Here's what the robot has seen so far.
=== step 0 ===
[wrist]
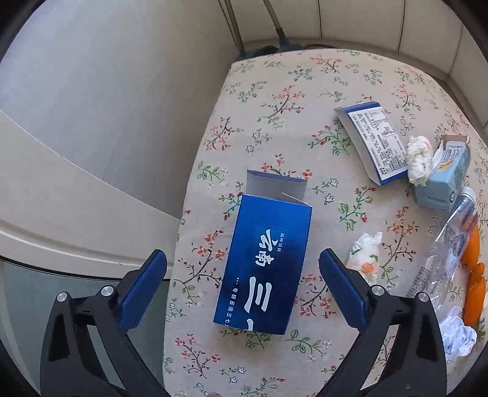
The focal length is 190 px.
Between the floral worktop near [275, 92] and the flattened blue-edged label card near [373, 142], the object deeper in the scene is the floral worktop.
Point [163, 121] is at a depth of 34.5 centimeters.
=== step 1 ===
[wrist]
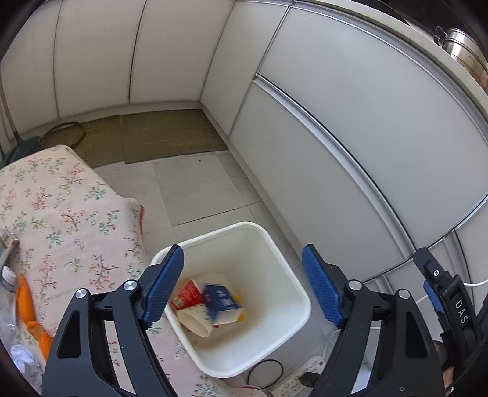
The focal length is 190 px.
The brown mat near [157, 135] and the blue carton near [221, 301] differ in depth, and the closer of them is the blue carton.
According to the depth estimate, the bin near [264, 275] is 38.4 centimeters from the camera.
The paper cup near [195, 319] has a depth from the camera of 37.9 centimeters.
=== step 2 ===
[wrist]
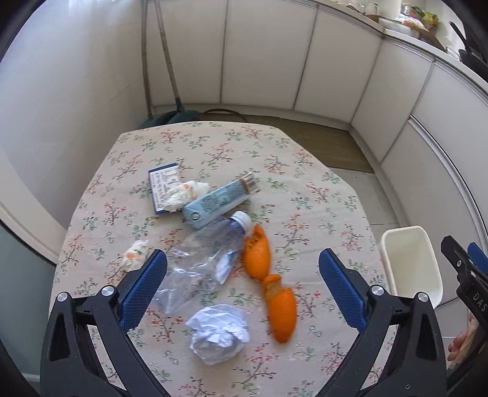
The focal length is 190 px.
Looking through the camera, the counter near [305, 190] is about 36.9 centimeters away.
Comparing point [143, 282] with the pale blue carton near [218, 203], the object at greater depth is the pale blue carton near [218, 203].
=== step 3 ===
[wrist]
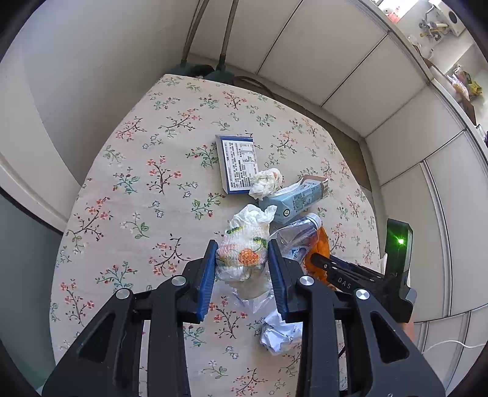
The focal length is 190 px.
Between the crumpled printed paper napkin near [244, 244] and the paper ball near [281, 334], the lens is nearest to the crumpled printed paper napkin.
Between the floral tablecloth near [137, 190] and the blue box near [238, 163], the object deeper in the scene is the blue box.
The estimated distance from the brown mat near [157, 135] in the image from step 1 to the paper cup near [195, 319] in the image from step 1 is 77.8 centimeters.
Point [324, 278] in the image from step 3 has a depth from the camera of 24.7 centimeters.
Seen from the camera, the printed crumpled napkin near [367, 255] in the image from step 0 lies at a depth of 12.7 centimeters.
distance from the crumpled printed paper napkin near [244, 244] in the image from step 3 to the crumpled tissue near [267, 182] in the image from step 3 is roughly 15.5 centimeters
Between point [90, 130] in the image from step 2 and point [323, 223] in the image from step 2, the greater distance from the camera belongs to point [90, 130] in the image from step 2.
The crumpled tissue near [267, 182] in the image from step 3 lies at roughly 25.4 centimeters from the camera.
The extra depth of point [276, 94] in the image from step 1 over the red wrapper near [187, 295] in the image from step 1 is 12.1 centimeters.
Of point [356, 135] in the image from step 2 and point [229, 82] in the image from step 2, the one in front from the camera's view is point [229, 82] in the image from step 2.
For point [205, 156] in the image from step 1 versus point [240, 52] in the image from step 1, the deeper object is point [205, 156] in the image from step 1.
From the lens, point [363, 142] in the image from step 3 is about 107.3 centimeters away.
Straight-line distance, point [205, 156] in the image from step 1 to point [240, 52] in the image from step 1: 48.6 centimeters.
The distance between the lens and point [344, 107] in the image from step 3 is 89.1 centimeters.
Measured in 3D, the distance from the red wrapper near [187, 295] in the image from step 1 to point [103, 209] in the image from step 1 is 28.2 centimeters.
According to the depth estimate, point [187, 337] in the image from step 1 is 36.4 centimeters from the camera.
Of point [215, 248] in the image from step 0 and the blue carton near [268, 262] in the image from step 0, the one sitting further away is point [215, 248] in the image from step 0.
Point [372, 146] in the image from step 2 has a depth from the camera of 81.8 centimeters.
